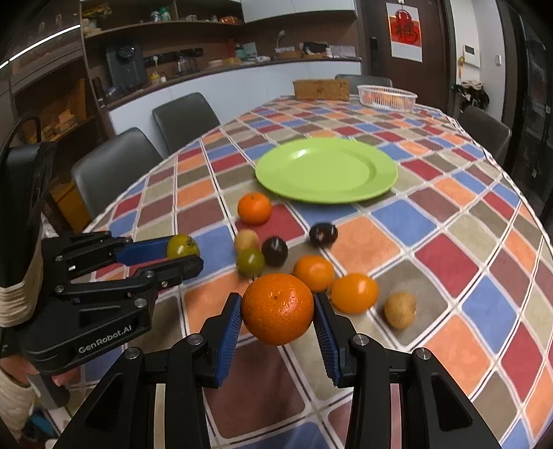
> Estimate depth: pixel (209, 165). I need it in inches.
That's 17.0 in.
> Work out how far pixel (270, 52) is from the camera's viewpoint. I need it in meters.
1.757 m or so.
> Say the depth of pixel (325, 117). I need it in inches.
Pixel (325, 117) sits about 24.1 in away.
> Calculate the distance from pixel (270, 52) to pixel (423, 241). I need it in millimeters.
approx 2392 mm
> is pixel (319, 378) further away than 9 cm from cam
Yes.
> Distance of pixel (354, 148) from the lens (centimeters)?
Roughly 36.5 cm.
